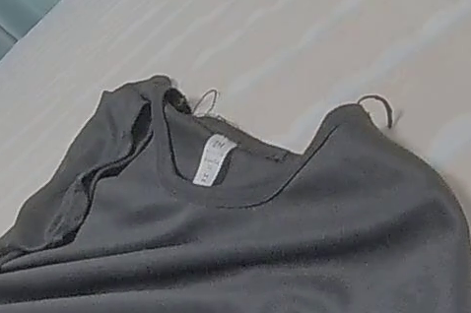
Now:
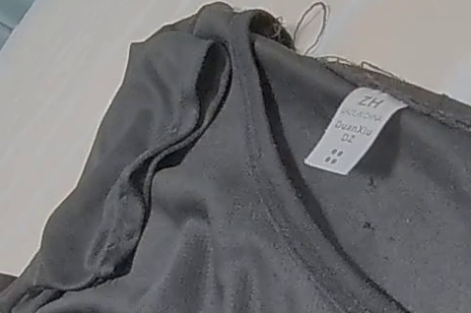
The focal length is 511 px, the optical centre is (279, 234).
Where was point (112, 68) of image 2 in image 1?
[89, 103]
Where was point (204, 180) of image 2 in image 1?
[128, 187]
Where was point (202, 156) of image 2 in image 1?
[129, 173]
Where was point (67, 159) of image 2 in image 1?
[45, 165]
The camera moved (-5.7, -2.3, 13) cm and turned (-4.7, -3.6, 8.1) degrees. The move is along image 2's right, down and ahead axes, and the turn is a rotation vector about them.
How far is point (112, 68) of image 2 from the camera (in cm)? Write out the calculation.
In image 1: (89, 103)
Lens distortion: too large to triangulate
Depth by eye ~ 38.2 cm
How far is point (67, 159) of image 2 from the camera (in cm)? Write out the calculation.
In image 1: (45, 165)
Lens distortion: too large to triangulate
Depth by eye ~ 37.3 cm
